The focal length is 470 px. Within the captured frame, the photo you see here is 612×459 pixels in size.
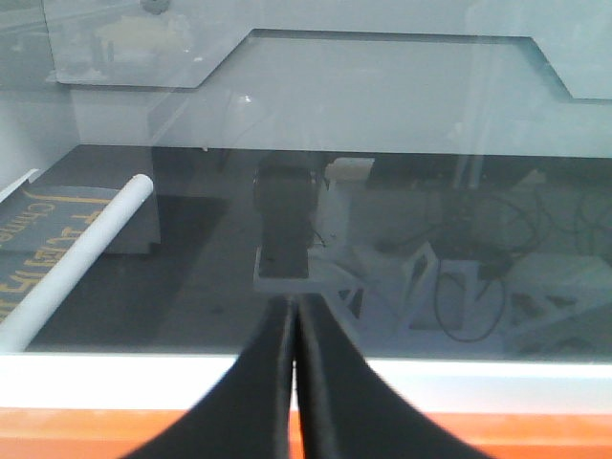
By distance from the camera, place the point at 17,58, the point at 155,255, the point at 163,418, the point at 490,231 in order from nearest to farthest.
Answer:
the point at 163,418 < the point at 155,255 < the point at 490,231 < the point at 17,58

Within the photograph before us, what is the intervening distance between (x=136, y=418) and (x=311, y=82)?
747 millimetres

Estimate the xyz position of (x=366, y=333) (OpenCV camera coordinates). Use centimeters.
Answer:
(7.6, 12.7, 49.2)

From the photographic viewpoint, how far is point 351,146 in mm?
984

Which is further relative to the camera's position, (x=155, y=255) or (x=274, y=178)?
(x=274, y=178)

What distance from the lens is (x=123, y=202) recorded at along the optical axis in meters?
0.680

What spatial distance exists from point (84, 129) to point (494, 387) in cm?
91.1

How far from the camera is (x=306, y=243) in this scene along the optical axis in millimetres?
651

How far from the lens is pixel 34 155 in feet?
2.743

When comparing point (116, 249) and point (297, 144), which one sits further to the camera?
point (297, 144)

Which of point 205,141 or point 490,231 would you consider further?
point 205,141

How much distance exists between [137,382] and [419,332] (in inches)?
12.12

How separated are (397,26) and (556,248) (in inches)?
18.52

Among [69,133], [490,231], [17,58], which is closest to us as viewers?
[490,231]

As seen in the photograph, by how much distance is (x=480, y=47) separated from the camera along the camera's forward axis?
2.908ft

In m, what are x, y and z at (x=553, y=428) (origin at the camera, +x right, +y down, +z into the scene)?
(0.158, 0.133, 0.290)

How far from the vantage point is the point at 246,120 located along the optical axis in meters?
0.956

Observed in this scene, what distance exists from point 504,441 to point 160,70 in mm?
820

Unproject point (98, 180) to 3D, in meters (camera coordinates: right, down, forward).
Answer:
(-0.340, -0.054, 0.828)

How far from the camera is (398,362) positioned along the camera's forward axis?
11.03 inches

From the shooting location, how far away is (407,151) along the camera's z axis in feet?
3.235

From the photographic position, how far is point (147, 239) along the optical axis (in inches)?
25.43

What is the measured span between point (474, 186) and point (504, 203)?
0.224ft
